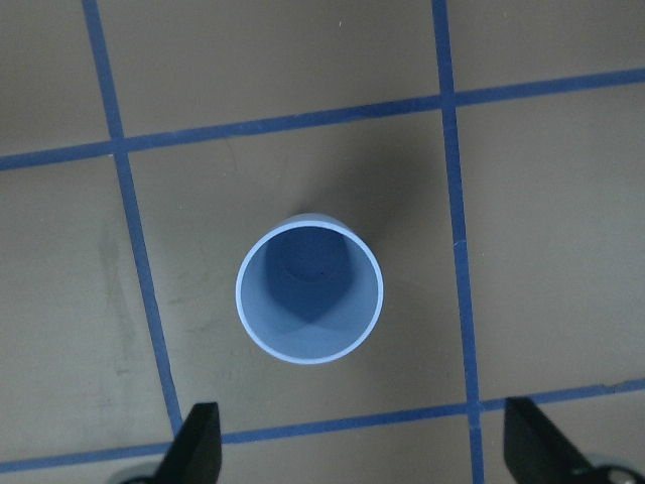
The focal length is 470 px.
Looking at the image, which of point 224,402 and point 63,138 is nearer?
point 63,138

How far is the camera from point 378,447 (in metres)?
0.378

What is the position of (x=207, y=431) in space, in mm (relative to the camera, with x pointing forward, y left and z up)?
(129, 34, -53)

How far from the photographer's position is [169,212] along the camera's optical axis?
0.340 m

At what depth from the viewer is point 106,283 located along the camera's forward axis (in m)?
0.349

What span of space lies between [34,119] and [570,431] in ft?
1.554

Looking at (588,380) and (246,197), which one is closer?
(246,197)

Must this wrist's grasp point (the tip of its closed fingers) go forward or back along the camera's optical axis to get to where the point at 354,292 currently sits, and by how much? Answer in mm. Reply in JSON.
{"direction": "forward", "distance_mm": 149}

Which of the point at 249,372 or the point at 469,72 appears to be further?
the point at 249,372

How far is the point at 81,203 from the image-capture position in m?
0.338

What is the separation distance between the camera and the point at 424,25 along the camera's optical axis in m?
0.319

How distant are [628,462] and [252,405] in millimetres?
315

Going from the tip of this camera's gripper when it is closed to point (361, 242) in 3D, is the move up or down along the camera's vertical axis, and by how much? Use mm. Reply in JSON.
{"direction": "up", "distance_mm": 58}

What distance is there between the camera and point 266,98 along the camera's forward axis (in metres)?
0.326

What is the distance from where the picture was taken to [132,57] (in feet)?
1.049

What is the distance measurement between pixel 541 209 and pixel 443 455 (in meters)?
0.212

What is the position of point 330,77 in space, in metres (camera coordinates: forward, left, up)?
(0.325, -0.001, 0.113)

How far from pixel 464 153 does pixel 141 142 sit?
0.231 meters

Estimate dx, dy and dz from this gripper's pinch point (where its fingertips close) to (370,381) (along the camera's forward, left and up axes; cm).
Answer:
(20.9, -2.2, -5.3)

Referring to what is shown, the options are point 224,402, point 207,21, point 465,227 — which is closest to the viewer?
point 207,21

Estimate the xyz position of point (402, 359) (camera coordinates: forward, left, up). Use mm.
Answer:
(365, -58, -95)

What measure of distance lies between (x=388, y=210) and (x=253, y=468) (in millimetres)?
237

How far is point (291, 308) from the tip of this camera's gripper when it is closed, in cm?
15.3

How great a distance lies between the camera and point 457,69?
32.5 centimetres

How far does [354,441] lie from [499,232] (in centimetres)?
20.2

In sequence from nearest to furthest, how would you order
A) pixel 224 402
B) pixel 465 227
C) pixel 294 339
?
1. pixel 294 339
2. pixel 465 227
3. pixel 224 402

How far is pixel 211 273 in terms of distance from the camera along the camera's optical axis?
350 millimetres
